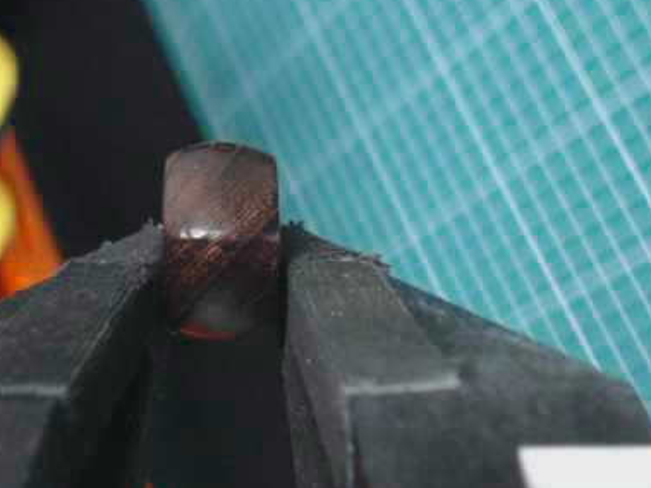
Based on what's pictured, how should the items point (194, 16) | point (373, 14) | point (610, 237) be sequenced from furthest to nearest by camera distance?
point (194, 16) → point (373, 14) → point (610, 237)

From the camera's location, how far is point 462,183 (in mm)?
453

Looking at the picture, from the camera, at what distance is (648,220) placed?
0.40 metres

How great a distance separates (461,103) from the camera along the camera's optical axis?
448 mm

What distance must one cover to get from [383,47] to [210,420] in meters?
0.23

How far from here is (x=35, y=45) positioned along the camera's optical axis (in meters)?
0.65

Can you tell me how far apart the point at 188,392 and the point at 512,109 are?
25.9 centimetres

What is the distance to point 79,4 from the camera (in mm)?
616

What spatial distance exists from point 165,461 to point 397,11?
0.968ft

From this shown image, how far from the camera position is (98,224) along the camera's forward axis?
630 millimetres

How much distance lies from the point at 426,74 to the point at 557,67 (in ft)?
0.20

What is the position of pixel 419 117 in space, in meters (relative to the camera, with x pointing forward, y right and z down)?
(0.463, 0.040, -0.053)

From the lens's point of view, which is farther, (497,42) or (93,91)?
(93,91)

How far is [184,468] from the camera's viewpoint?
0.61 meters

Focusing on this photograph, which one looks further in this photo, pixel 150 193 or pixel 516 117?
pixel 150 193

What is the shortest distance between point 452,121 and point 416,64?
3.0 cm

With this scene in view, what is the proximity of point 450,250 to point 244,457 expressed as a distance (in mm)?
181

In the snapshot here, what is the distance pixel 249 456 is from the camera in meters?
0.57

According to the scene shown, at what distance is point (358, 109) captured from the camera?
48.5 centimetres

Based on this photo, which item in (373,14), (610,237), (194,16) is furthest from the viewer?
(194,16)

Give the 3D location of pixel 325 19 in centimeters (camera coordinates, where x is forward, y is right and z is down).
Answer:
(49.2, 0.0, -10.1)

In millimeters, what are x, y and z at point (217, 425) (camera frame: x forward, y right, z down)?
(584, -58, 97)
